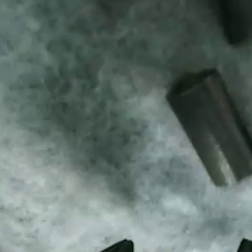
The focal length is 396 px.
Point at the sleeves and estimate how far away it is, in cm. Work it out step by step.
Location: (213, 138)
Edge pixels: (187, 73), (240, 180)
Size in the image = sqrt((240 - 187)**2 + (180 - 73)**2) = 119 px
Actual size ~ 3.8 cm
Distance from the camera = focal length * actual size / size in the image = 396 * 3.8 / 119 = 12.6 cm
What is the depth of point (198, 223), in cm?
14.4
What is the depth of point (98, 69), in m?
0.125
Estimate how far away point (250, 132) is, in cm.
13.5
